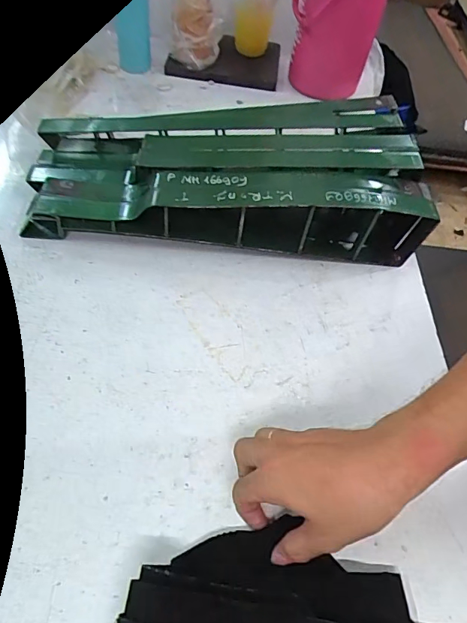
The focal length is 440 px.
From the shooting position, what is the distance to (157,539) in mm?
359

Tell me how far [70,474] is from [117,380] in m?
0.096

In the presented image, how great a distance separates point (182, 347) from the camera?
1.550 ft

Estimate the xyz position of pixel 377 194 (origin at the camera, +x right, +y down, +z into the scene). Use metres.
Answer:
(0.162, -0.132, 0.492)

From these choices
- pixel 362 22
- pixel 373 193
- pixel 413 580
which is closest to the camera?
pixel 413 580

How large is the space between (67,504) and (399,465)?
0.879ft

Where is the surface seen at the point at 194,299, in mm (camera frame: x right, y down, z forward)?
(-46, -14, 508)

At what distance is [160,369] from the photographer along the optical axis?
17.79 inches

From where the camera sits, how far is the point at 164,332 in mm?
479

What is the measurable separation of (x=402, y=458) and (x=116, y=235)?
41.4 cm

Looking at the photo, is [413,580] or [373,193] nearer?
[413,580]

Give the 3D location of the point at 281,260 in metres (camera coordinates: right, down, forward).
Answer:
(0.061, -0.065, 0.553)

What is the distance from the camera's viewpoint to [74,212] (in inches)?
19.88

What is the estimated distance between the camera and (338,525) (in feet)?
0.974

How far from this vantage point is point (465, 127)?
1.814 m

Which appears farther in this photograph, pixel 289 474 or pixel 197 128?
pixel 197 128

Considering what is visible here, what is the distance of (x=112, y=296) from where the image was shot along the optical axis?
0.499 meters

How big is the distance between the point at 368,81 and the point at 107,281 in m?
1.299

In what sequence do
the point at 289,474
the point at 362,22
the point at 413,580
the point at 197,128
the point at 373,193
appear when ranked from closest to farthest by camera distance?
the point at 289,474
the point at 413,580
the point at 373,193
the point at 197,128
the point at 362,22

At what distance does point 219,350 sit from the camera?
47.1 centimetres

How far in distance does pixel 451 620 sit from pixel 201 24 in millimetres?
827

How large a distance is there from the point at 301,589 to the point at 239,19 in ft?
2.594

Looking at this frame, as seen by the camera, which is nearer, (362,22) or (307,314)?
(307,314)
